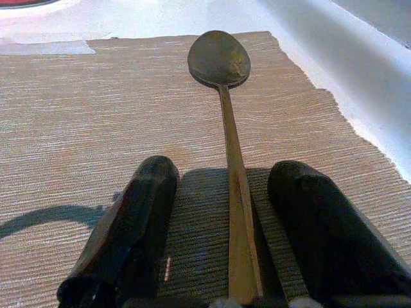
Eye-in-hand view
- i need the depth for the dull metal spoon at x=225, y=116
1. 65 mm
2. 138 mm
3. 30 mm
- 2. 138 mm
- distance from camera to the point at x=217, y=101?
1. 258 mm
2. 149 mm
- 2. 149 mm
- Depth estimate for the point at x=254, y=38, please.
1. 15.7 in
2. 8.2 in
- 2. 8.2 in
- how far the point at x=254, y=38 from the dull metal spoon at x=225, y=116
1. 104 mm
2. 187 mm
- 1. 104 mm
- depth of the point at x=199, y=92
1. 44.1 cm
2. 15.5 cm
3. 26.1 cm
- 2. 15.5 cm
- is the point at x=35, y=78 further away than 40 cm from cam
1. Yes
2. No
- 2. No
